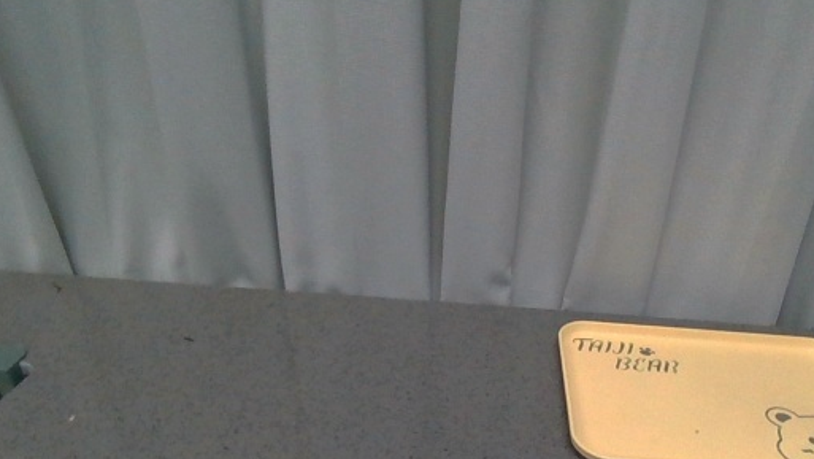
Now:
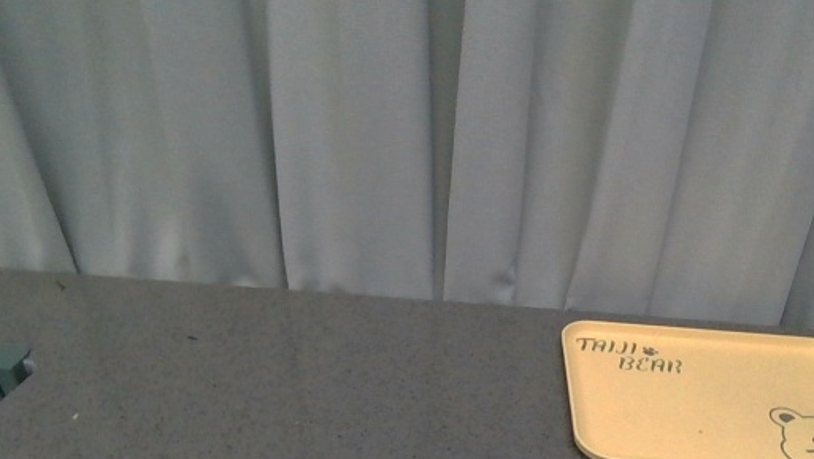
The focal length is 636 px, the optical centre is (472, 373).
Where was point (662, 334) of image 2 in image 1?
[659, 334]
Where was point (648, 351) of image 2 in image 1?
[645, 352]
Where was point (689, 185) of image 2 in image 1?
[685, 185]
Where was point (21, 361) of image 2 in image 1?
[17, 363]
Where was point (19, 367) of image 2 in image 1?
[16, 369]
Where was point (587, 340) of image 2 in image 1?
[584, 340]
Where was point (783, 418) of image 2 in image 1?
[779, 418]
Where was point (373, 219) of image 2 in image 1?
[370, 220]
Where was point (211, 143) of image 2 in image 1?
[208, 145]
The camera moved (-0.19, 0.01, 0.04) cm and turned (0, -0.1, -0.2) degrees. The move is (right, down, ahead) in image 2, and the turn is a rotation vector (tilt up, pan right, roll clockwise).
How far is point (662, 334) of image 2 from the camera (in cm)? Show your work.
Same point in image 1: (659, 334)
Lens distortion: small
With the camera's turn undone = (659, 334) rotated by (0, 0.1, 0.2) degrees = (660, 335)
Shift in x = 660 - 662 = -2 px, too small to triangulate
Depth by eye: about 70.5 cm
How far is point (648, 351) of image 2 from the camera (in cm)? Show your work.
Same point in image 1: (645, 352)
Lens distortion: small
With the camera's turn undone = (645, 352) rotated by (0, 0.1, 0.2) degrees = (646, 353)
Shift in x = 646 - 648 = -2 px, too small to triangulate
Depth by eye: about 67.7 cm
